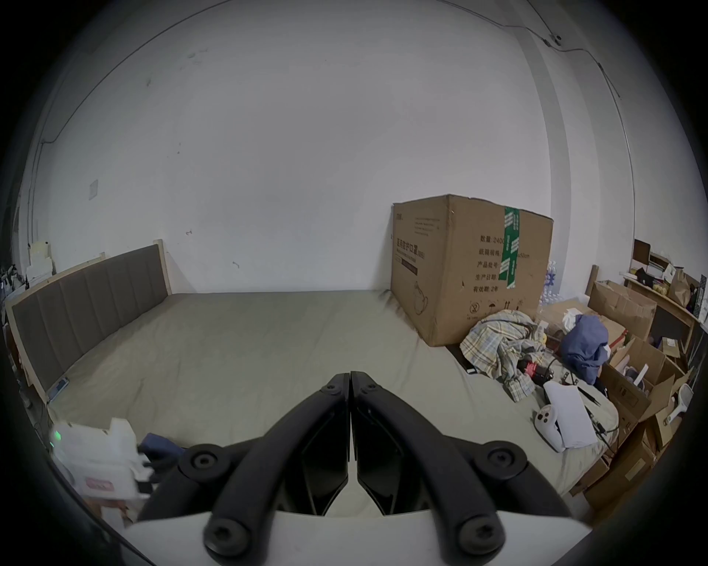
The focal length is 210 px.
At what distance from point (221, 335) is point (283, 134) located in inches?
41.50

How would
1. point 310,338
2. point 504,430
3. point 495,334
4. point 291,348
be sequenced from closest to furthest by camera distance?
1. point 504,430
2. point 495,334
3. point 291,348
4. point 310,338

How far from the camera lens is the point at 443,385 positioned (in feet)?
1.604

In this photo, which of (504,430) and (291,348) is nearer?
(504,430)

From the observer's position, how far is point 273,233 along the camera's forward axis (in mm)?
1091

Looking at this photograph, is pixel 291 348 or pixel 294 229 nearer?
pixel 291 348

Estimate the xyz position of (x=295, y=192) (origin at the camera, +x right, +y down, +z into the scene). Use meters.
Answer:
(-0.317, -0.492, 1.036)

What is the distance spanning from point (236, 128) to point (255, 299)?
39.84 inches

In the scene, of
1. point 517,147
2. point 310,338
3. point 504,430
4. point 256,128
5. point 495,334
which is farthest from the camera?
point 517,147

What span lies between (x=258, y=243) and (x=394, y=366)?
0.966 metres

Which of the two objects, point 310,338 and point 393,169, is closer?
point 310,338

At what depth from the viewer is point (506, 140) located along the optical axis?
98.2cm

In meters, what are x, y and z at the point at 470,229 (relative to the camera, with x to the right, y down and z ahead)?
(0.349, -0.162, 0.556)

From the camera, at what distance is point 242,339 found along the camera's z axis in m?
0.675

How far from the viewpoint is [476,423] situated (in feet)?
1.171

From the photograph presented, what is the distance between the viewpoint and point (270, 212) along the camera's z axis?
1055 mm

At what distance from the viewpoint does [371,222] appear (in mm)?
1124

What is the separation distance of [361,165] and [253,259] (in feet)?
2.647

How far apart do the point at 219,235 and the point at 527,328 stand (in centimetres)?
154.3

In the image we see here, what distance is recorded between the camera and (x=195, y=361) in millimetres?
525

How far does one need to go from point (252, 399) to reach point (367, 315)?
0.591 m

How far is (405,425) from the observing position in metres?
0.061

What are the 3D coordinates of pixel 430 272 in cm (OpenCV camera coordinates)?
(26.1, -3.7, 68.8)
